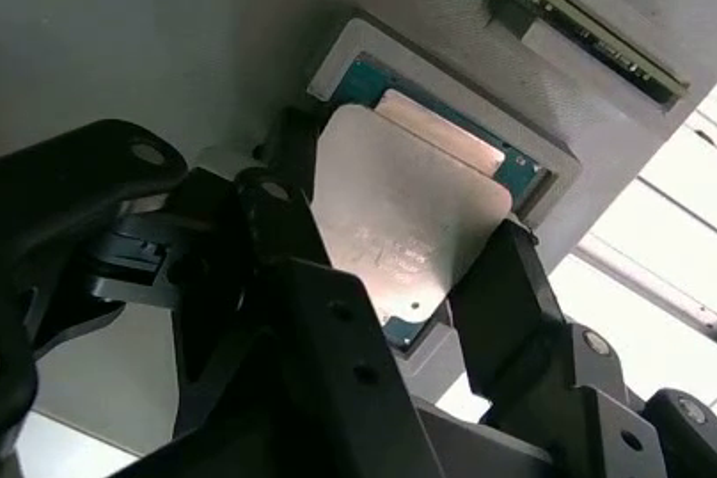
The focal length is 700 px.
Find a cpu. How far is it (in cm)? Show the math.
Position in the image: (409, 203)
Edges: (316, 154), (464, 271)
Size in pixels = √((464 − 316)² + (271 − 154)²) = 189 px
Actual size ≈ 4.1 cm
Distance from the camera = focal length × actual size ÷ size in pixels = 700 × 4.1 ÷ 189 = 15.2 cm
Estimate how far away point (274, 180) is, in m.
0.116
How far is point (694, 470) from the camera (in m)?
0.101
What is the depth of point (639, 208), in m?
0.171
